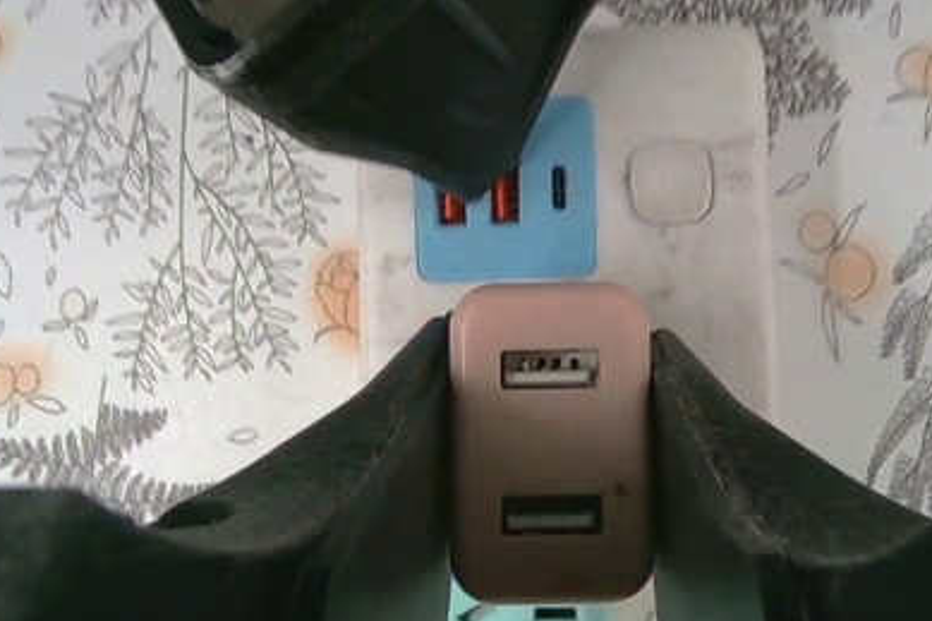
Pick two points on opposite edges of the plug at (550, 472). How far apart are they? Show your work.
Physical span ≈ 4.0 cm
Edge pixels: (549, 283), (552, 600)
Span in the image = √((552 - 549)² + (600 - 283)²) = 317 px
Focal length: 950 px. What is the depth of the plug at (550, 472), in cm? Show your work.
Depth = focal length × physical span / span in the image = 950 × 4.0 / 317 = 12.0 cm
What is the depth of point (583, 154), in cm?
17.7
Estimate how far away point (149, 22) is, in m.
0.217
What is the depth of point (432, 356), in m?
0.126
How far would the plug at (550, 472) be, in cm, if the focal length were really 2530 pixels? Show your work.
Depth = focal length × physical span / span in the image = 2530 × 4.0 / 317 = 31.9 cm
